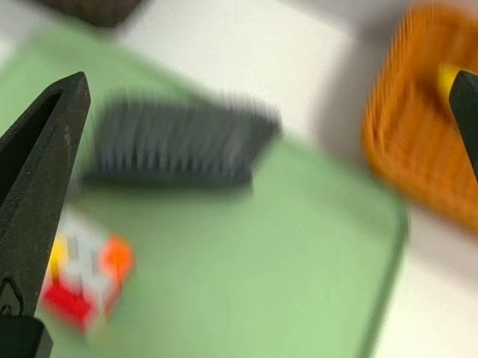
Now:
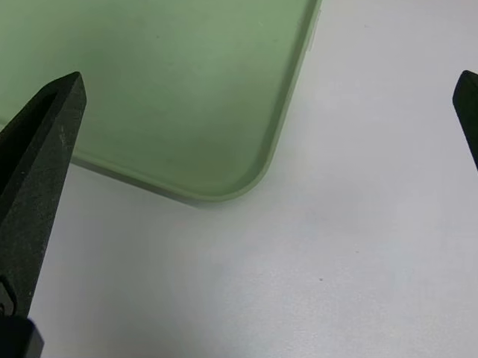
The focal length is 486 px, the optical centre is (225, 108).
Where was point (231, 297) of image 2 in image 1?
out of view
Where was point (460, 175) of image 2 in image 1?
out of view
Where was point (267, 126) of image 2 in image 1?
out of view
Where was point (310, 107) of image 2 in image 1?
out of view
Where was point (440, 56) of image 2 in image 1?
out of view
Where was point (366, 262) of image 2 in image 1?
out of view
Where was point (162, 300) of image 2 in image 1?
out of view
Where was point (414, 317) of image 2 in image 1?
out of view
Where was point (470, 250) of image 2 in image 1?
out of view
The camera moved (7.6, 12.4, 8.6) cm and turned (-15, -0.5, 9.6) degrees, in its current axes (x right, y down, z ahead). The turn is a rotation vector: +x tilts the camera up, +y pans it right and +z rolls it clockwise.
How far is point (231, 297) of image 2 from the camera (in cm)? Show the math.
Match in image 1: out of view, so can't triangulate
Depth ≈ 26.0 cm
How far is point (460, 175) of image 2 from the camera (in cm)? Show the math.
Match in image 1: out of view, so can't triangulate
Depth ≈ 28.6 cm
